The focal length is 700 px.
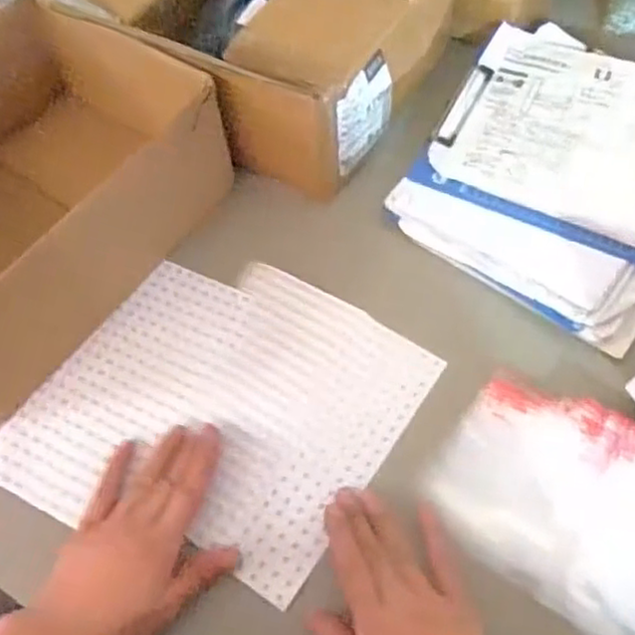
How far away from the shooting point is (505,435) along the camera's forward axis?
1.781 feet

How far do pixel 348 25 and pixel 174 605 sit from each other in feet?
1.584

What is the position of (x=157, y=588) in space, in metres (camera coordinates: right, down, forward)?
(-0.108, 0.183, 0.483)

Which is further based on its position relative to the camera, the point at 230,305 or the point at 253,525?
the point at 230,305

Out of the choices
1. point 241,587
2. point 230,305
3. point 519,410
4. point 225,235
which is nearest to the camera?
point 241,587

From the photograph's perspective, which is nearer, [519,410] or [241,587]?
[241,587]

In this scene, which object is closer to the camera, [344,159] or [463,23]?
[344,159]

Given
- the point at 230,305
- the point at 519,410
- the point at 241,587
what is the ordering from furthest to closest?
the point at 230,305, the point at 519,410, the point at 241,587

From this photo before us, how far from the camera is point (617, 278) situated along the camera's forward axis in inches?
23.23

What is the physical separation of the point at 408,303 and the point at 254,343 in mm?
167

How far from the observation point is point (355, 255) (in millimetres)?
690

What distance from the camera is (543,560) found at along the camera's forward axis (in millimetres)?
516

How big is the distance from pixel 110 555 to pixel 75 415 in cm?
14.0

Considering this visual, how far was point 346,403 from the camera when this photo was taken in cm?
57.0

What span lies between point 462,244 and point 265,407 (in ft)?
0.748

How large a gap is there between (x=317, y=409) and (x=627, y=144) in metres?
0.383

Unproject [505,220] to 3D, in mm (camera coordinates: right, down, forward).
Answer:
(169, -88, 623)

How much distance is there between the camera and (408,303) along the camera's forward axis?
68.1cm

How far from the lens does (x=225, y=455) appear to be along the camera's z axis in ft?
1.820

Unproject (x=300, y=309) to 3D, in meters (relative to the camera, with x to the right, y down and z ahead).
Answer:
(-0.015, -0.008, 0.612)

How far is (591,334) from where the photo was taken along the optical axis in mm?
584

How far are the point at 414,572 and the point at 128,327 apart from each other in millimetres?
308

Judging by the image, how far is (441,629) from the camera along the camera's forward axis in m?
0.465
